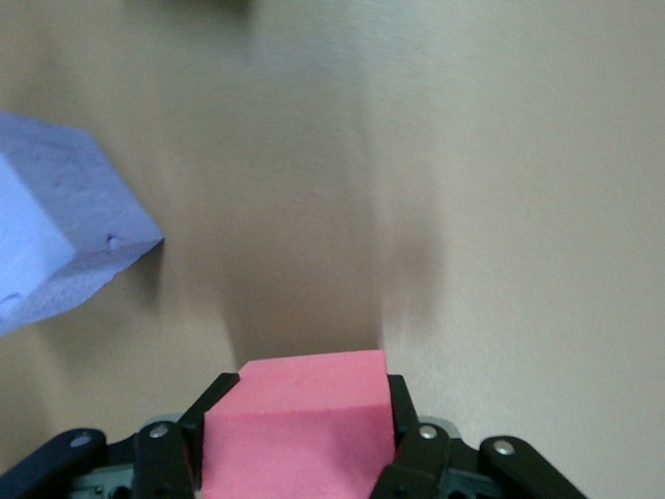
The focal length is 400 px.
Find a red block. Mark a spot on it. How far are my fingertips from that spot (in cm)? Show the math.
Where the fingertips would meet: pixel (310, 406), depth ≈ 16.4 cm
Red block: pixel (301, 416), depth ≈ 11.7 cm
Forward = object depth - fingertip depth = 11.7 - 16.4 = -4.7 cm
Right of the fingertips ≈ 0.0 cm
Down from the fingertips ≈ -1.5 cm
Distance = √(forward² + right² + down²) = √((-4.7)² + 0.0² + (-1.5)²) = 4.9 cm
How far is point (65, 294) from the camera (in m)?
0.164
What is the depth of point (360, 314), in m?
0.184
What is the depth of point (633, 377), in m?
0.177
